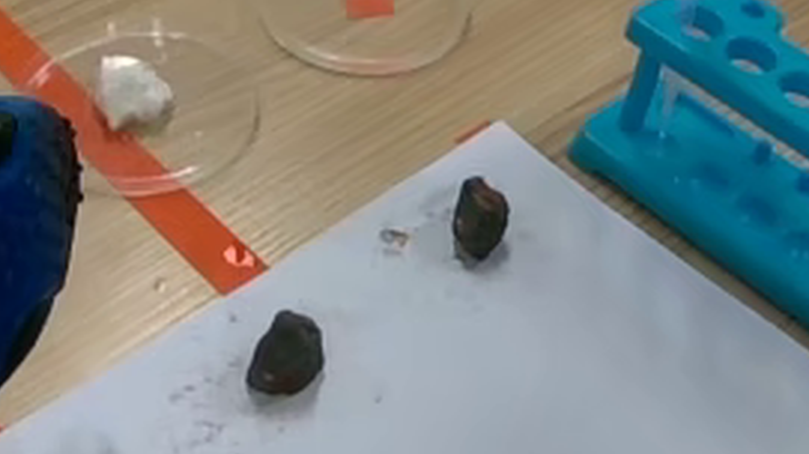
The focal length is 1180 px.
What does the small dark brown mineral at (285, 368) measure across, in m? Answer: 0.023 m
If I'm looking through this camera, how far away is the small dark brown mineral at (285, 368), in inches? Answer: 14.2 in
